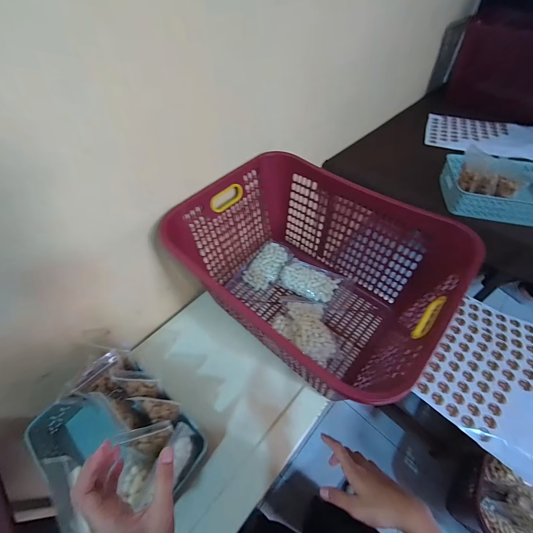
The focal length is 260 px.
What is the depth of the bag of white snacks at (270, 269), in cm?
83.8
